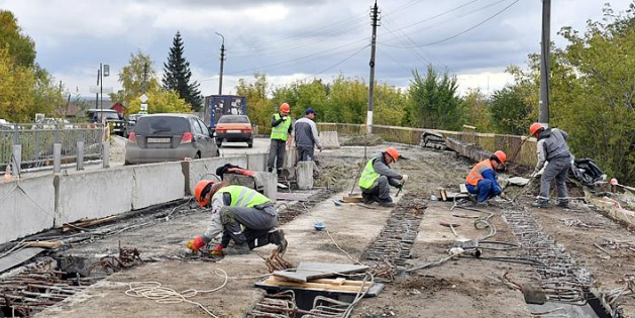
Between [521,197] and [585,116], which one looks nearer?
[521,197]

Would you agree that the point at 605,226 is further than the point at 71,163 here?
No

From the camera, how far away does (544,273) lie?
8.44 meters

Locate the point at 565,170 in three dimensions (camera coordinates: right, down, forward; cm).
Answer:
(510, 23, 1519)

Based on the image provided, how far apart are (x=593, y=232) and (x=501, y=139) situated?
1251cm

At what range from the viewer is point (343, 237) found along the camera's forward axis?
34.4ft

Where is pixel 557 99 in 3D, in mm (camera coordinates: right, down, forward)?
(7573, -1877, 23254)

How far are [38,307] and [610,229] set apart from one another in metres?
9.62

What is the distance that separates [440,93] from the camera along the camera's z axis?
150ft

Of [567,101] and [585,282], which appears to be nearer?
[585,282]

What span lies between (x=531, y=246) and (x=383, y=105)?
45.8 meters

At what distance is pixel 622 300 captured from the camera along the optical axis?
7.17 meters

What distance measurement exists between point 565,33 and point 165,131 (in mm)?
12907

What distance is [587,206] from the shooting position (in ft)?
53.3

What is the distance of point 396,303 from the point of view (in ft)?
21.8

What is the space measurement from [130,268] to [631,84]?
54.7 feet

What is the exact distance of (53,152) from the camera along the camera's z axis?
60.0 ft

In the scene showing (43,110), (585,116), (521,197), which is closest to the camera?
(521,197)

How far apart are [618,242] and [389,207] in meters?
4.89

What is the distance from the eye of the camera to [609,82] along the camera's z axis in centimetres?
2068

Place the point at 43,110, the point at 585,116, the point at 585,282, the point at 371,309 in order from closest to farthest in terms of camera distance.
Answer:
the point at 371,309, the point at 585,282, the point at 585,116, the point at 43,110

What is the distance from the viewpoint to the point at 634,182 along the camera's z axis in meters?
21.7

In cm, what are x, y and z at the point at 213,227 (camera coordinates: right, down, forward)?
(-115, 76, 824)
